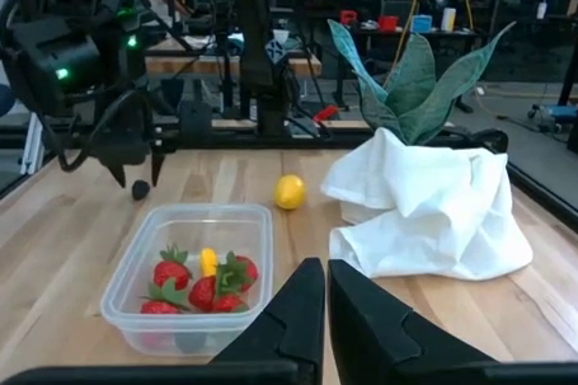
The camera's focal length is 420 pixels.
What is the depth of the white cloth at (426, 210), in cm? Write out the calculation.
Physical size ≈ 12.6 cm
Endpoints: (425, 273), (429, 147)
Apparent size = sqrt((429 - 425)^2 + (273 - 147)^2) = 126 px
Depth = focal length * physical size / apparent size = 420 * 12.6 / 126 = 42.0 cm
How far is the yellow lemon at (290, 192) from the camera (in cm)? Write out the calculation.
Physical size ≈ 4.3 cm
Endpoints: (290, 174), (290, 209)
Apparent size = 209 - 174 = 35 px
Depth = focal length * physical size / apparent size = 420 * 4.3 / 35 = 51.6 cm
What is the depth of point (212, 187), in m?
0.58
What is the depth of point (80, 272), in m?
0.40
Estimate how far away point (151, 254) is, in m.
0.38
